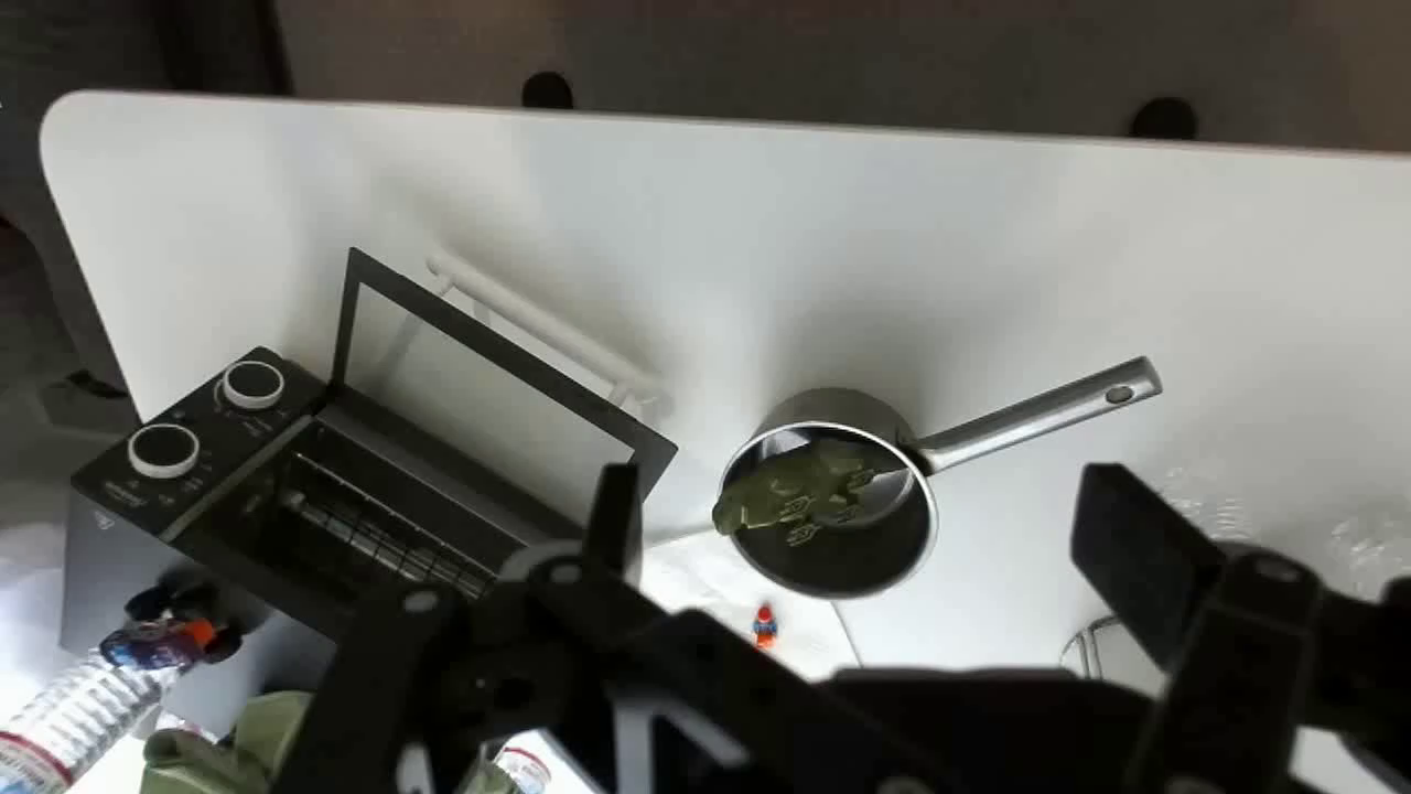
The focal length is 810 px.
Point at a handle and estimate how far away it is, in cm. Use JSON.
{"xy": [1124, 384], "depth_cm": 43.5}
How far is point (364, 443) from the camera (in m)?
0.718
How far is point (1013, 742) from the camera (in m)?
0.086
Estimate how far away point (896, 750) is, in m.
0.074
